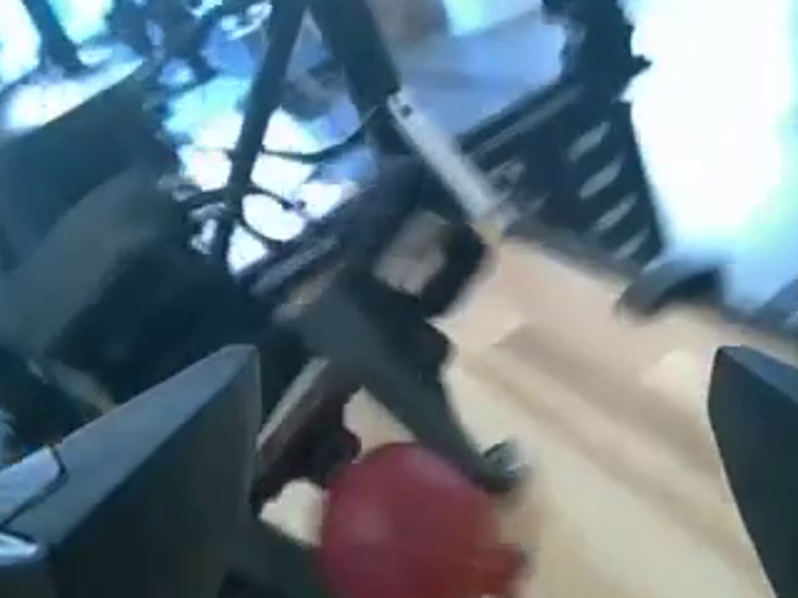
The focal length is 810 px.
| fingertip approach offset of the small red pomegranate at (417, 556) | 6 cm |
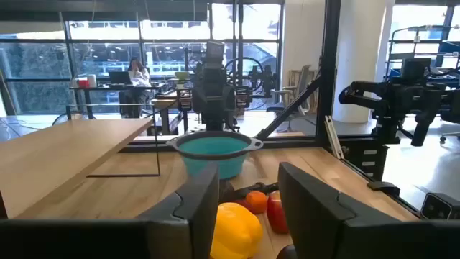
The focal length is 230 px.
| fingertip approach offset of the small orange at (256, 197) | 26 cm |
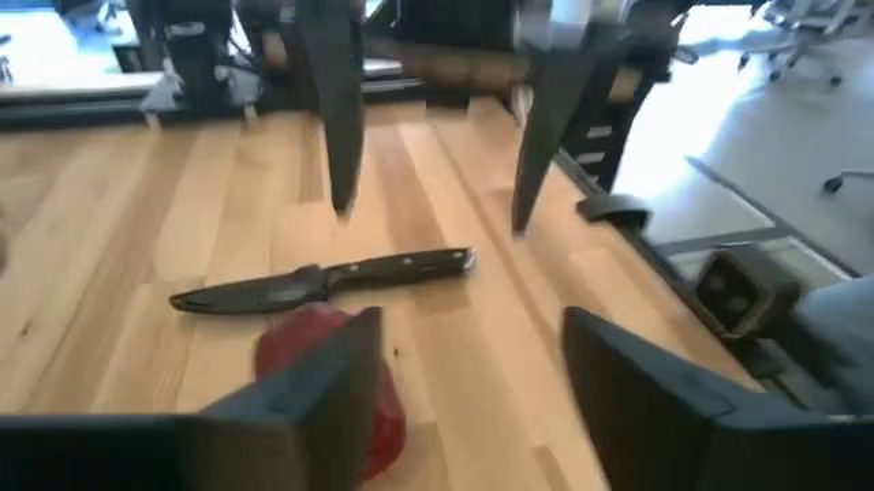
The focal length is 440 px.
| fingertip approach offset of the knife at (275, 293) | 16 cm |
